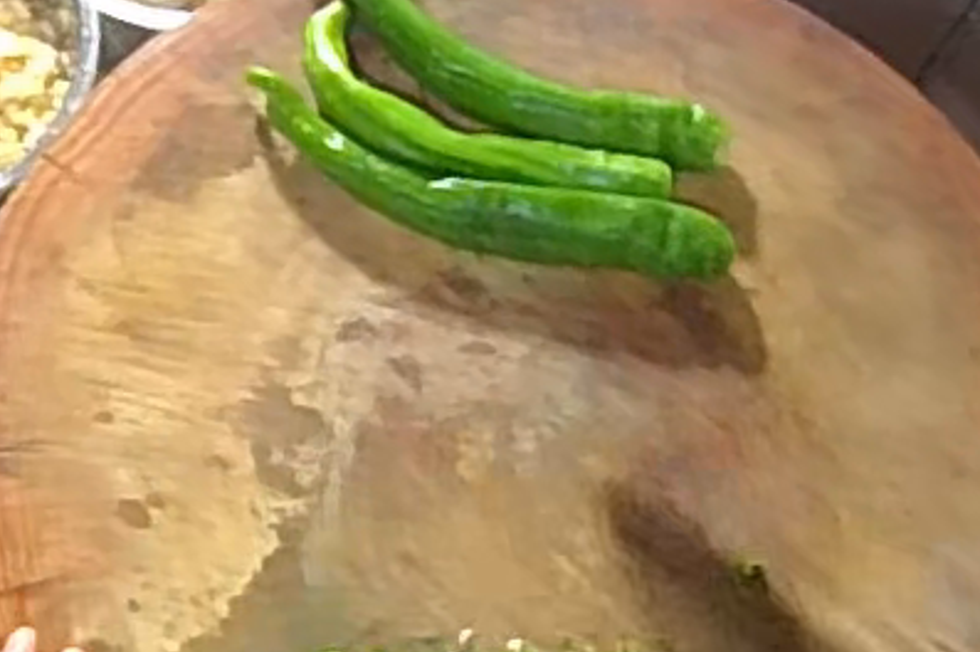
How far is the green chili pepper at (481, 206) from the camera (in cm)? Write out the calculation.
Edges: (261, 117), (731, 265)
True size: about 18.3 cm
Apparent size = sqrt((731 - 261)^2 + (265 - 117)^2) = 493 px
Focal length: about 1430 px
Depth = focal length * true size / apparent size = 1430 * 18.3 / 493 = 53.1 cm
